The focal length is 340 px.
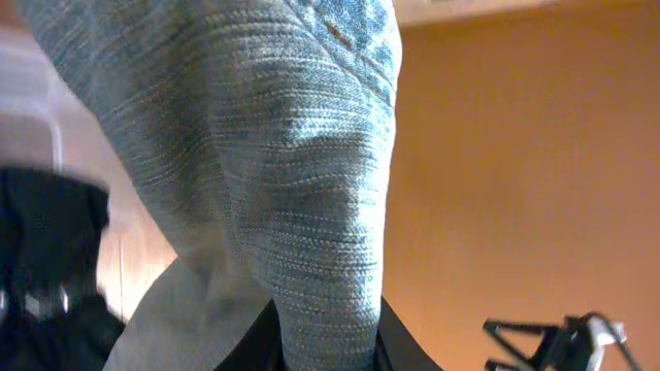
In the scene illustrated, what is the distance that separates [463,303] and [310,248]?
30.43 inches

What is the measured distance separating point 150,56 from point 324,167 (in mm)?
48

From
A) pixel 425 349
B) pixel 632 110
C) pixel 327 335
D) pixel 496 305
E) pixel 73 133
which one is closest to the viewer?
pixel 327 335

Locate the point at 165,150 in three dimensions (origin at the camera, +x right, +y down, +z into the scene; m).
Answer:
(-0.044, -0.009, 0.089)

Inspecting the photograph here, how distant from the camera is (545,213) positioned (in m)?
0.658

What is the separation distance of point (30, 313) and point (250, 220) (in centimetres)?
20.3

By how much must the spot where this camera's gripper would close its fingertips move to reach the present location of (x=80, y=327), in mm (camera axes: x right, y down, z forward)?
(-151, 52, 106)

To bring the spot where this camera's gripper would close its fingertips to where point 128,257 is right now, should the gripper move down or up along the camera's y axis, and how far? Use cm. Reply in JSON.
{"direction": "down", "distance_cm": 3.2}

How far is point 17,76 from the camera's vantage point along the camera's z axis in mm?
232

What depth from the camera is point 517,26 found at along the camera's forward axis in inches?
25.84

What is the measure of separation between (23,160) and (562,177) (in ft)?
2.568

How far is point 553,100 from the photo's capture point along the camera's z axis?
25.23 inches

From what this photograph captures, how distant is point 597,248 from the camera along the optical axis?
2.050 ft

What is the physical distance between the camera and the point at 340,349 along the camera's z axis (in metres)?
0.067

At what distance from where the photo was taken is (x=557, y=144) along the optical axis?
0.642m

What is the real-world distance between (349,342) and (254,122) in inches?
1.98

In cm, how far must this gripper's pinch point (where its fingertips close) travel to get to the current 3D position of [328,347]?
2.8

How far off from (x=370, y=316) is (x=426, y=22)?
28.99 inches

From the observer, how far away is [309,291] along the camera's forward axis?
0.068m

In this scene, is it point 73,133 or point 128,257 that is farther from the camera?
point 128,257

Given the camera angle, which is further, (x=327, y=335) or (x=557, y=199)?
(x=557, y=199)

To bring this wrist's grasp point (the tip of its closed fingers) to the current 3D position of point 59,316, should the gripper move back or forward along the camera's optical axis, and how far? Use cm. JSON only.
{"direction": "forward", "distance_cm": 10.3}

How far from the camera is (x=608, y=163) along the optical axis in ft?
2.004

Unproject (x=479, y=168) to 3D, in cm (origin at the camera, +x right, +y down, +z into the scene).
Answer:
(31.1, -3.8, 70.3)

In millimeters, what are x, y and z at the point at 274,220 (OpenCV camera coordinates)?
(-12, 7, 73)

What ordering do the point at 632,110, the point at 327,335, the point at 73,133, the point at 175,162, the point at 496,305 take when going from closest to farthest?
the point at 327,335, the point at 175,162, the point at 73,133, the point at 632,110, the point at 496,305

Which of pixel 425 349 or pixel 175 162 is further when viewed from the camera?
pixel 425 349
